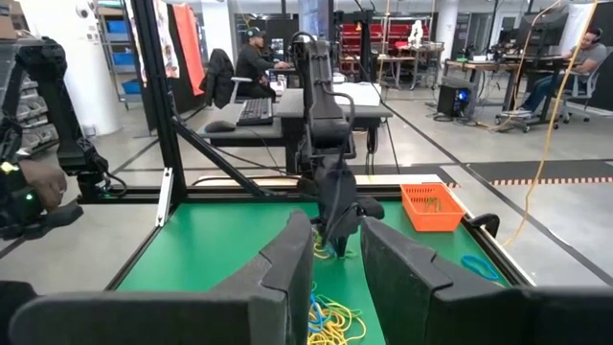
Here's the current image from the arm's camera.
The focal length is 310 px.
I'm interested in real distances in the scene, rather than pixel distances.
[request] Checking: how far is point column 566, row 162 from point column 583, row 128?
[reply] As the crow flies, point column 566, row 162 to point column 583, row 128 is 1.62 meters.
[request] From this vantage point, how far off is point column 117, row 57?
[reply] Point column 117, row 57 has a depth from the camera of 4.30 meters.
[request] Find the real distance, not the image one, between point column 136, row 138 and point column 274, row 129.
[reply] A string stretched from point column 136, row 138 to point column 274, row 129 would measure 3.31 meters.
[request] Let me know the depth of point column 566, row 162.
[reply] From the lens, point column 566, row 162 is about 3.16 meters away.
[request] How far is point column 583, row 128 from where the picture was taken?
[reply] Point column 583, row 128 appears at a camera distance of 4.22 meters.
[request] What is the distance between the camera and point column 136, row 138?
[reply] The depth of point column 136, row 138 is 3.84 meters.
